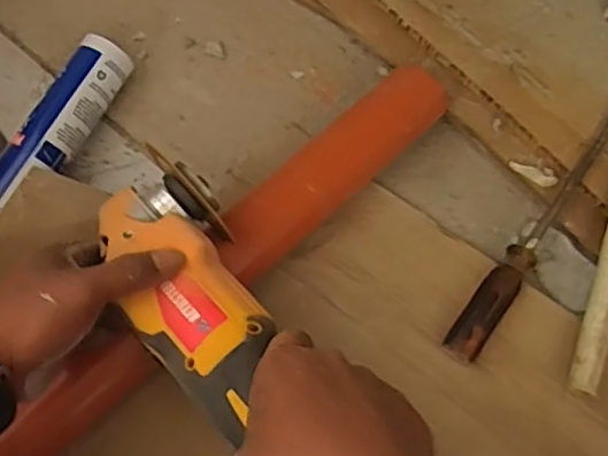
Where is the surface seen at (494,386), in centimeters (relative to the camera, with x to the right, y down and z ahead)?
(14.6, 12.2, 53.8)

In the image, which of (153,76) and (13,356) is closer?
(13,356)

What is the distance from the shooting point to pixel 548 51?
586 millimetres

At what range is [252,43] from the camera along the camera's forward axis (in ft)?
2.04

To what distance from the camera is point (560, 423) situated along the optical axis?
1.733 feet

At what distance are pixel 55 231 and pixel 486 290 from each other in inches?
13.23

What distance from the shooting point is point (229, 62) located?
619 millimetres

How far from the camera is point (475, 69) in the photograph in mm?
578

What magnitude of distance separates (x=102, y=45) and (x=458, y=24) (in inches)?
11.82

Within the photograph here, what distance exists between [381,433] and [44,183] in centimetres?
34.4

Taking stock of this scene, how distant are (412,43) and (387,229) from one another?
0.528 ft

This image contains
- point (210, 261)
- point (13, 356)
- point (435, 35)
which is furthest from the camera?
point (435, 35)

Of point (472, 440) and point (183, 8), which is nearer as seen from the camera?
point (472, 440)

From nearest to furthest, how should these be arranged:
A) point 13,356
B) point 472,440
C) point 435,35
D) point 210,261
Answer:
point 13,356
point 210,261
point 472,440
point 435,35

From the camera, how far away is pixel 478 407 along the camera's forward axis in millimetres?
531

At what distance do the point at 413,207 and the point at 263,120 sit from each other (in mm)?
150

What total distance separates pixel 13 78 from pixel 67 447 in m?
0.34

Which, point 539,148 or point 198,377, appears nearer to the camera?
point 198,377

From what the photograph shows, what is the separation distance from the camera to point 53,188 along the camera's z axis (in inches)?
20.41

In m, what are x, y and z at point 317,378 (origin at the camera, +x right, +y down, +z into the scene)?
(0.006, 0.072, 0.332)

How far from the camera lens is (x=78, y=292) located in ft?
1.23

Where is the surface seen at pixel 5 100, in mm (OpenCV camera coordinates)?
(-273, -116, 609)

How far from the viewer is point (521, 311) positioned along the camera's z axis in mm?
556
